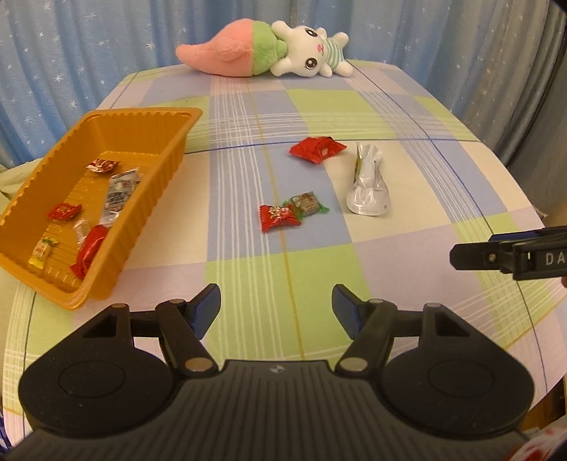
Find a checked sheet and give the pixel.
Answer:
(406, 198)

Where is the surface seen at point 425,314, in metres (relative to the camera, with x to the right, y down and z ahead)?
(0.053, 0.032, 0.079)

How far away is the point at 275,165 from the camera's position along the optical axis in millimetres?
336

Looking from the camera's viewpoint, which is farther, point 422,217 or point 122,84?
point 122,84

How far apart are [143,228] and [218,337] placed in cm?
15.1

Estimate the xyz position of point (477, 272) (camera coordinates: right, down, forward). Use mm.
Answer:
(237, 57, 242)

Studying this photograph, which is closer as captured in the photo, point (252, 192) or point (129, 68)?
point (252, 192)

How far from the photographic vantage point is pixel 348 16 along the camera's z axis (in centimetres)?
58.6

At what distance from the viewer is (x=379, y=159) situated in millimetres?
325

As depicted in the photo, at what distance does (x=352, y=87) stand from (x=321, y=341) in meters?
0.509

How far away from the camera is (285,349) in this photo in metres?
0.202

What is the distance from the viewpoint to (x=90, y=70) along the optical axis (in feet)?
1.875

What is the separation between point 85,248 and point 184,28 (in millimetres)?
676

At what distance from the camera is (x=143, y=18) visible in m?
0.489

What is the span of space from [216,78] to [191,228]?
0.409m

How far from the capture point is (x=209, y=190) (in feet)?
1.008

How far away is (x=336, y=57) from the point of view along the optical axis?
50.5 cm

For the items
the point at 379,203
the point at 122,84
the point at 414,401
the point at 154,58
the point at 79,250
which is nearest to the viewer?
the point at 414,401

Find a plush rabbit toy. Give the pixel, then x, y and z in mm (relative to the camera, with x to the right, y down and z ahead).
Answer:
[268, 47], at (-15, -350, 439)
